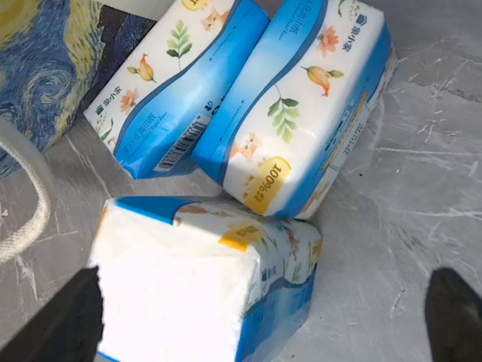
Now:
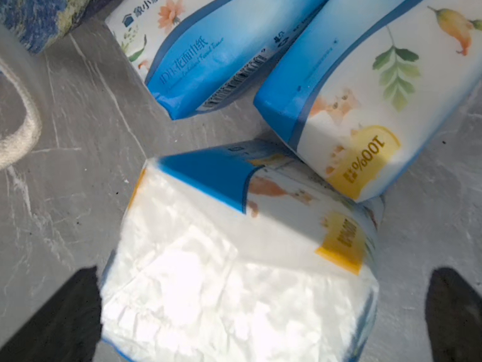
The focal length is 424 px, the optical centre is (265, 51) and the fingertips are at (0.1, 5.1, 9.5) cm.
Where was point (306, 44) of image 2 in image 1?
[224, 107]
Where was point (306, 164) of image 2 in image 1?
[237, 199]
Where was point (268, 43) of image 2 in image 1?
[201, 111]
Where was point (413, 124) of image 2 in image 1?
[299, 151]
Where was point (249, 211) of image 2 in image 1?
[175, 223]
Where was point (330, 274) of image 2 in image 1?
[227, 255]
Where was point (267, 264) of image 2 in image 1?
[187, 257]
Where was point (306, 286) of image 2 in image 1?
[212, 267]
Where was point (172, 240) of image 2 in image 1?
[123, 253]
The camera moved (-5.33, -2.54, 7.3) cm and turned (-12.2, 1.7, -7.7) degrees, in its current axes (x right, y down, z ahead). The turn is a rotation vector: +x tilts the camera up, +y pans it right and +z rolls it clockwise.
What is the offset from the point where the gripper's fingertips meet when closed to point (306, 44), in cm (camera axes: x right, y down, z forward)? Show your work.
In image 1: (224, 107)
Lens distortion: small
Corrected for the turn = (224, 107) rotated by (12.2, -1.7, 7.7) degrees = (210, 10)
Disparity in x = 210 − 306 = -96 px
Pixels from centre = 210 − 265 = -55 px
Depth = (focal length × move right − pixels from centre × move ahead) / disparity = (424 × (-5.33) − (-55) × 7.3) / (-96) = (-2259.92 − (-401.5)) / (-96) = -1858.42 / (-96) = 19.4 cm
Right of the camera = (x − centre x) × depth / focal length = (306 − 265) × 19.4 / 424 = 1.9 cm
Down from the camera = (y − centre y) × depth / focal length = (44 − 51) × 19.4 / 424 = -0.3 cm
Offset = (right, down, depth) − fingertips = (1.9, -0.3, 19.4) − (0.1, 5.1, 9.5) = (1.8, -5.4, 9.9) cm
Is that point where the fingertips would close? no
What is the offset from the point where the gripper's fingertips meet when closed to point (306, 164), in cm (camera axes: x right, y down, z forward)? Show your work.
In image 1: (237, 199)
Lens distortion: small
Corrected for the turn = (237, 199) rotated by (12.2, -1.7, 7.7) degrees = (213, 98)
Disparity in x = 213 − 306 = -93 px
Pixels from centre = 213 − 265 = -52 px
Depth = (focal length × move right − pixels from centre × move ahead) / disparity = (424 × (-5.33) − (-52) × 7.3) / (-93) = (-2259.92 − (-379.6)) / (-93) = -1880.32 / (-93) = 20.2 cm
Right of the camera ≈ 2.0 cm
Down from the camera ≈ 5.0 cm
Offset = (right, down, depth) − fingertips = (2.0, 5.0, 20.2) − (0.1, 5.1, 9.5) = (1.9, -0.1, 10.7) cm
Is that point where the fingertips would close? no
